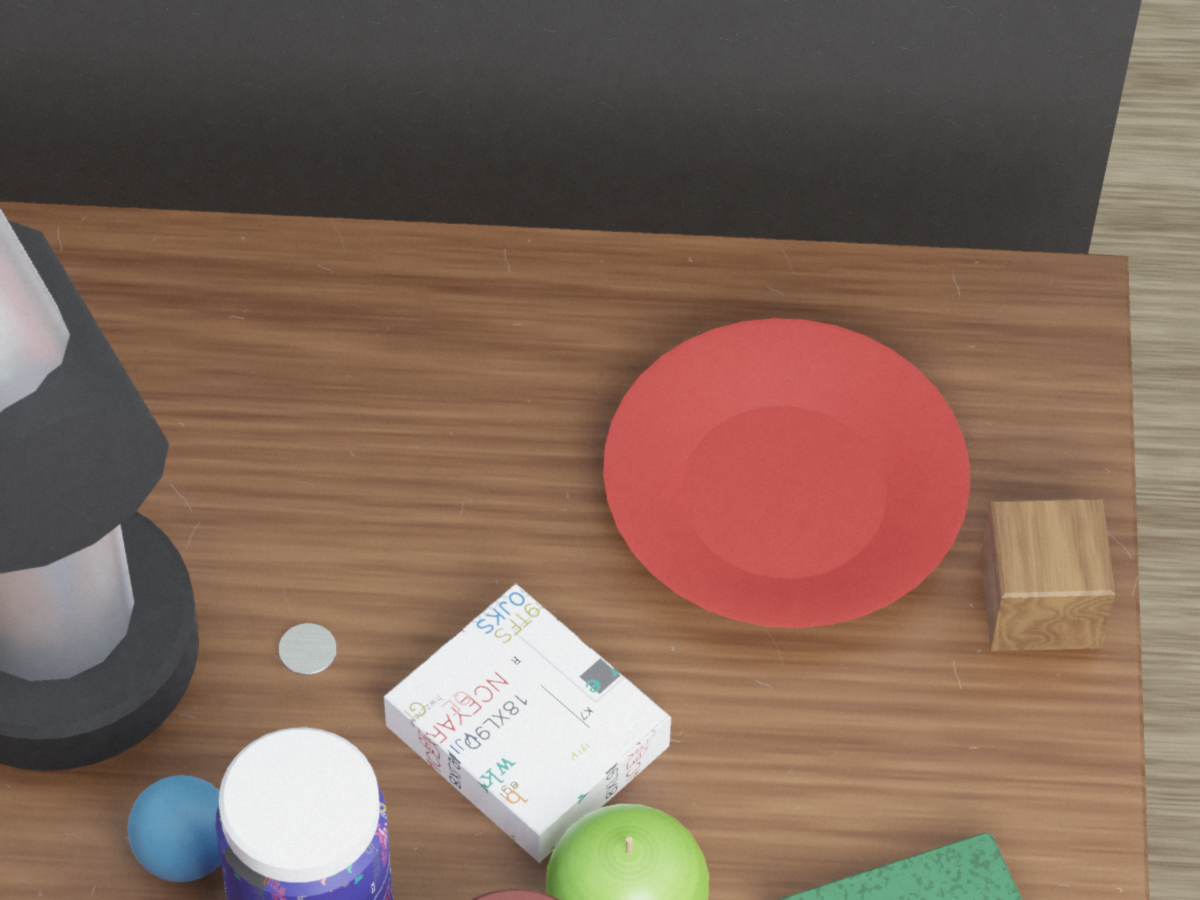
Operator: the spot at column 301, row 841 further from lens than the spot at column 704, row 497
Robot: no
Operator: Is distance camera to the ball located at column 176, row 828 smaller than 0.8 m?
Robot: no
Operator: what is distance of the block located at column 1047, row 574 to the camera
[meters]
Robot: 1.55 m
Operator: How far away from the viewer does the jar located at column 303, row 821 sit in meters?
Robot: 1.39 m
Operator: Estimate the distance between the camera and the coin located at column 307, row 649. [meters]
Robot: 1.57 m
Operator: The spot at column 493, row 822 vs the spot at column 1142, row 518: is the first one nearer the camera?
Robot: yes
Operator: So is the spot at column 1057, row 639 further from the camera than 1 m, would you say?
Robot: yes
